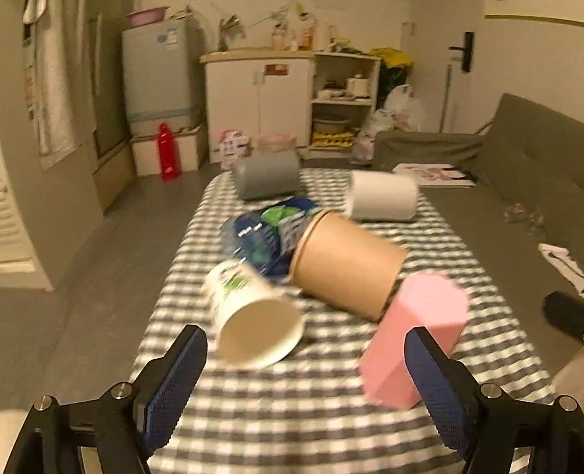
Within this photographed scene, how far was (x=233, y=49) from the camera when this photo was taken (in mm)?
1967

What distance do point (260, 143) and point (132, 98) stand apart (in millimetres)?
939

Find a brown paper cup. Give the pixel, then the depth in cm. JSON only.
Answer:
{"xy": [346, 264], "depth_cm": 24.9}

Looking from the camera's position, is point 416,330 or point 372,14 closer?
point 416,330

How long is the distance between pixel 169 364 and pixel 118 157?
1.999 m

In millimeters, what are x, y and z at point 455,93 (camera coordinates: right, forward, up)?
(965, 1467, 877)

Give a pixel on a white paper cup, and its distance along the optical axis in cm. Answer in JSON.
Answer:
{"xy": [252, 311], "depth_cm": 20.8}

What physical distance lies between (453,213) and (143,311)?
1.100 metres

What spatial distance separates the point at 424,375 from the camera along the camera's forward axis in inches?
3.43

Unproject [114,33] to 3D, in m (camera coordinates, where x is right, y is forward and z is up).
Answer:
(-1.147, 1.342, 1.308)

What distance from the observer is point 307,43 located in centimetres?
184.2

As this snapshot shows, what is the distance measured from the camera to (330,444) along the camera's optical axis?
17.1 centimetres

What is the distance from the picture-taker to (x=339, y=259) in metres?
0.252

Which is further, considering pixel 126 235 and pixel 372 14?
pixel 372 14

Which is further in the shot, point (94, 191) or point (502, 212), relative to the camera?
point (94, 191)

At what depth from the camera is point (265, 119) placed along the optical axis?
6.394 ft

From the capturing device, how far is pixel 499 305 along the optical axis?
27.8 cm

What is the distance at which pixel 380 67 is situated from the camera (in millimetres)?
1878

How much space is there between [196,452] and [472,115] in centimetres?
178.1

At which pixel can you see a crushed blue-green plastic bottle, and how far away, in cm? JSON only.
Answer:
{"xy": [262, 233], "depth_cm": 29.4}
